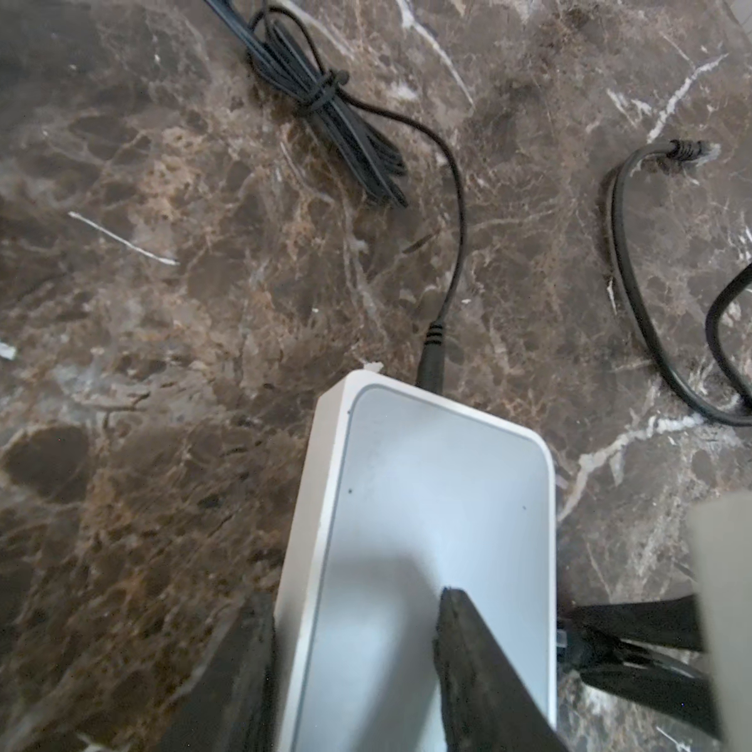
Query: In this image, how far are the gripper's fingertips from the switch near <431, 496>?
Options: 47 millimeters | 32 millimeters
Result: 32 millimeters
Query: what in-plane offset gets the end effector aligned with the power lead near <434, 351> in the wrist cam view
Options: left 27 millimeters and down 34 millimeters | right 27 millimeters and up 34 millimeters | right 27 millimeters and down 34 millimeters | left 27 millimeters and up 34 millimeters
Result: right 27 millimeters and up 34 millimeters
Query: Forward distance along the gripper's axis, fingertips to the power lead near <434, 351>?
Options: 13 millimeters | 6 millimeters | 28 millimeters | 62 millimeters
Result: 62 millimeters
